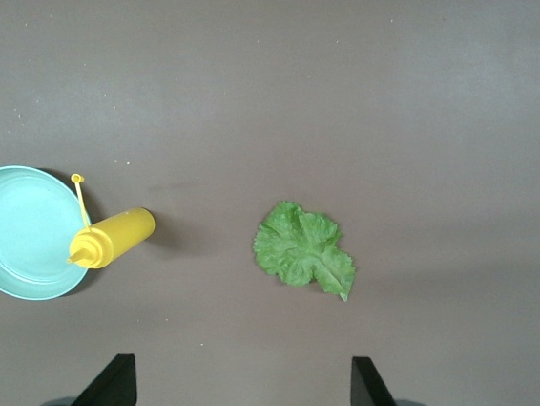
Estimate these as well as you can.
If my eyes are on the lettuce leaf and I'm where the camera is, should I glance right or left to spot the yellow squeeze bottle near <112, 237>?

left

For an arm entering from the right edge of the camera's view, which of the lettuce leaf or the yellow squeeze bottle near <112, 237> is first in line?

the lettuce leaf

